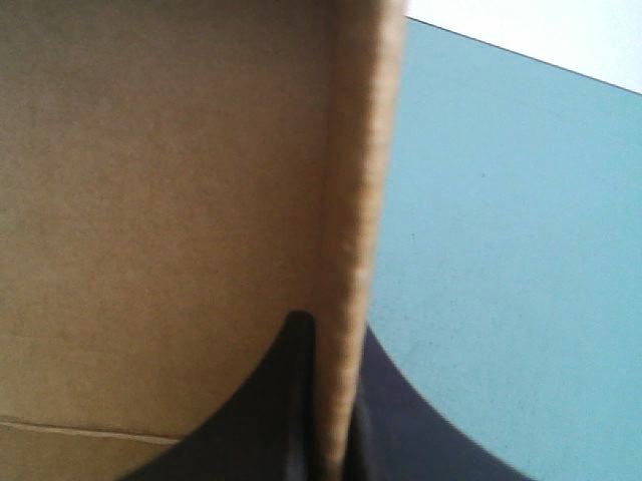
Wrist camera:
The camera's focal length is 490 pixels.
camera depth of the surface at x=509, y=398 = 38.2 cm
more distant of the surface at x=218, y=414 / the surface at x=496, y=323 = The surface at x=496, y=323
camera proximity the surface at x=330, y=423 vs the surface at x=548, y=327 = The surface at x=330, y=423
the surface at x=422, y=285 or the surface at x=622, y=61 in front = The surface at x=422, y=285
